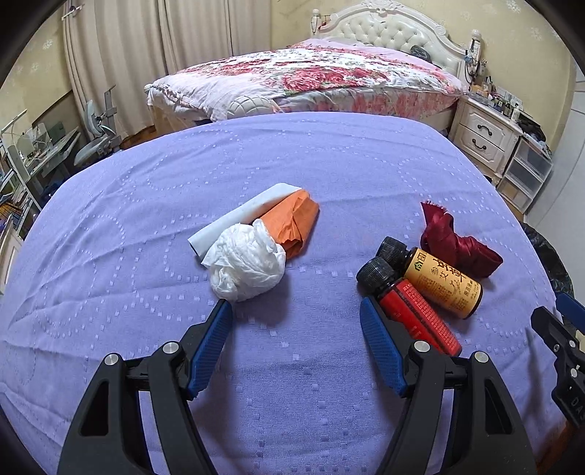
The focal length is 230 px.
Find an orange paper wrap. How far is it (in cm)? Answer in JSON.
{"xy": [294, 221], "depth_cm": 14.1}
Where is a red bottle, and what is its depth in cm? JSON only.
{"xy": [413, 314], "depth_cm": 9.6}
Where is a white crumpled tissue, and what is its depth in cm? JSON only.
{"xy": [249, 265], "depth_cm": 10.0}
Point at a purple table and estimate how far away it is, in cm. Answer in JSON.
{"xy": [329, 164], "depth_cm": 20.3}
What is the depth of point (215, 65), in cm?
87.6
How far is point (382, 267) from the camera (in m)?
0.114
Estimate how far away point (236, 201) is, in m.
0.176
